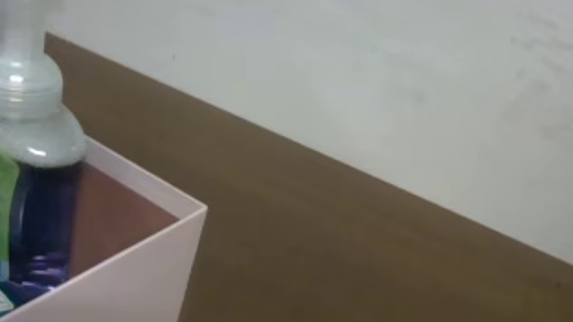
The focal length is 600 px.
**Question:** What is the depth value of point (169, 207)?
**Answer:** 31 centimetres

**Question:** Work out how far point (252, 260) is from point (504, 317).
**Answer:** 21 centimetres

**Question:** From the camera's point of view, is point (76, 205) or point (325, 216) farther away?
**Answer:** point (325, 216)

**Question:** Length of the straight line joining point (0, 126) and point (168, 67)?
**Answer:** 41 centimetres

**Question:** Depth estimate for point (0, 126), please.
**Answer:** 29 centimetres

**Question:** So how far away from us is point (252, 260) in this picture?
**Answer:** 44 centimetres

